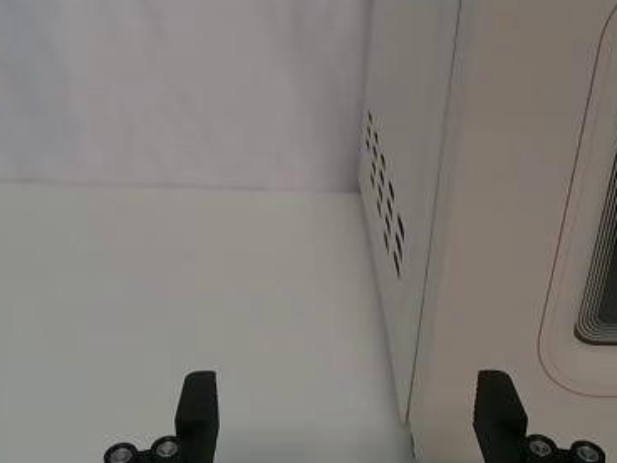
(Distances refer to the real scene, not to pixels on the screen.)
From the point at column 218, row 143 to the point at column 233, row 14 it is 0.103m.
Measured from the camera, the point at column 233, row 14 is 0.474m away.
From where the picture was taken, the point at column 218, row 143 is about 0.524m away.
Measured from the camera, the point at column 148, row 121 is 0.514m away.
